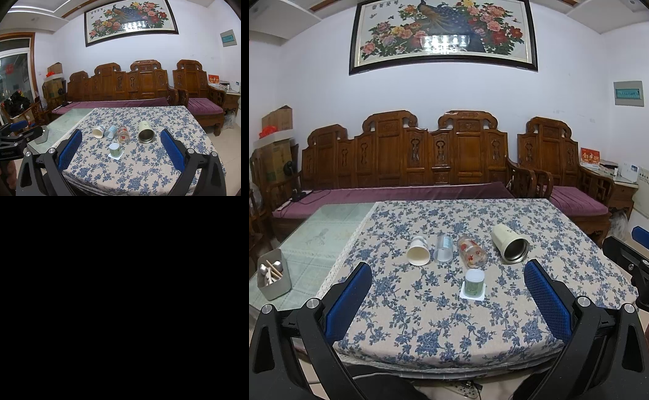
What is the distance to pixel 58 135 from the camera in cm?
61.0

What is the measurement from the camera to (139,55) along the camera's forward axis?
1.53m

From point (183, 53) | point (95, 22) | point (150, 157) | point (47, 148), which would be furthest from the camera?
point (95, 22)

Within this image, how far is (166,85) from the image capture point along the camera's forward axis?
4.753 feet

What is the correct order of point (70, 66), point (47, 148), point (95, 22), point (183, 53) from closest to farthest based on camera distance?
point (47, 148)
point (183, 53)
point (95, 22)
point (70, 66)

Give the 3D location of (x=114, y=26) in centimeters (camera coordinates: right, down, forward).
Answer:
(-12.4, -135.2, 148.1)

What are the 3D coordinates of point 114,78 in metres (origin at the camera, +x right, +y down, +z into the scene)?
(-0.107, -0.345, 1.712)

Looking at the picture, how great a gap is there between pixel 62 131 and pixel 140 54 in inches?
61.58

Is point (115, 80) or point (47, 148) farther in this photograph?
point (115, 80)

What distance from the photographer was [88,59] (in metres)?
1.82

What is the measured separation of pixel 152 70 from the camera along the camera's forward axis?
1.50m

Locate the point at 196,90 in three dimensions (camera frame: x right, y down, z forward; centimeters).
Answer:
(130.1, -15.4, 127.3)

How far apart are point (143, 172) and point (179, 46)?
1.79 meters

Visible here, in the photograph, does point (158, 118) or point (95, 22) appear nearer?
point (158, 118)

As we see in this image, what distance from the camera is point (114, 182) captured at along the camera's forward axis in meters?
0.26

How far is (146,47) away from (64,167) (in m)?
1.75

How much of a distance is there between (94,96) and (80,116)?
37.45 inches

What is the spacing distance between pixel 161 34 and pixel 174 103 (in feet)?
4.03

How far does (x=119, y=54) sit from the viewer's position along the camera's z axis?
5.325 ft

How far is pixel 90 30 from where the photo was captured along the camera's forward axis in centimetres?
161.2

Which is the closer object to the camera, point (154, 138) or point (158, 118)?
point (154, 138)

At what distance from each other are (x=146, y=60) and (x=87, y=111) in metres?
1.21

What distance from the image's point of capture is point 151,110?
855mm
